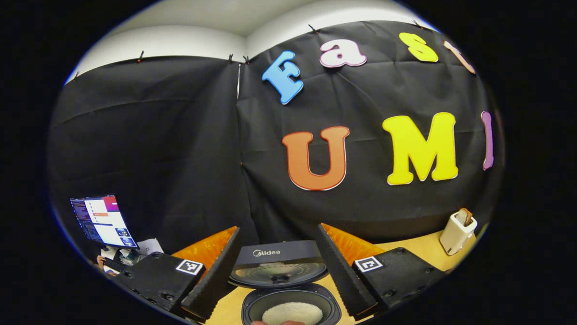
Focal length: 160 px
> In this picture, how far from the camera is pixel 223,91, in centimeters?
Around 76.1 centimeters.
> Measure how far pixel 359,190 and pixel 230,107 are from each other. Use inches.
Just about 32.8 inches.
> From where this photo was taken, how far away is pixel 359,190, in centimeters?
56.8 centimeters from the camera.
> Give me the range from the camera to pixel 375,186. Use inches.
Roughly 20.9 inches.
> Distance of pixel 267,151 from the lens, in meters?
Roughly 0.775 meters from the viewpoint.
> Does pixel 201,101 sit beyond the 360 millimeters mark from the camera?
yes
